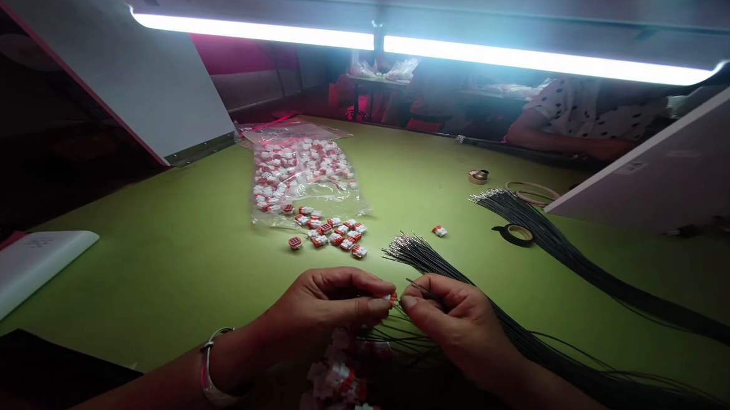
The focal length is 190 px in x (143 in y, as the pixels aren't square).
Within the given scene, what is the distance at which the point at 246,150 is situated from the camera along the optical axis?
0.54 meters

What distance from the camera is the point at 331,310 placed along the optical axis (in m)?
0.17

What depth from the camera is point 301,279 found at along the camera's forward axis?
19.3 centimetres

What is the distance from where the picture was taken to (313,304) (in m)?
0.17

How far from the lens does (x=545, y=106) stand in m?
0.65

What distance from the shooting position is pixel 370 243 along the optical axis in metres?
0.34

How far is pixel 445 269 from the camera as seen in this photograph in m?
0.30

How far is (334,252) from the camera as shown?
1.051ft

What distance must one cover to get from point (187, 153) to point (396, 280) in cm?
61.6

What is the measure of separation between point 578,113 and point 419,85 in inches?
49.68

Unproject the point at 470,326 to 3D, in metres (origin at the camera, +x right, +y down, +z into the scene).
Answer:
(0.086, 0.131, 0.160)

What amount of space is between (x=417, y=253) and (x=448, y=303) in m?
0.13

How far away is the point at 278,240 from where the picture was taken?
32.1 centimetres

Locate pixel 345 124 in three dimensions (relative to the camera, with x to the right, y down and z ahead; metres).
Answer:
(-0.081, -0.464, 0.830)

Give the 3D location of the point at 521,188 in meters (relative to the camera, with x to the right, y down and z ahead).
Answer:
(0.407, -0.058, 0.488)

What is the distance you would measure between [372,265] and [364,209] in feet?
0.43

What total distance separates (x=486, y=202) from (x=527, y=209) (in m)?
0.09

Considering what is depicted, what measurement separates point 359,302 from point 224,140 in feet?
2.19
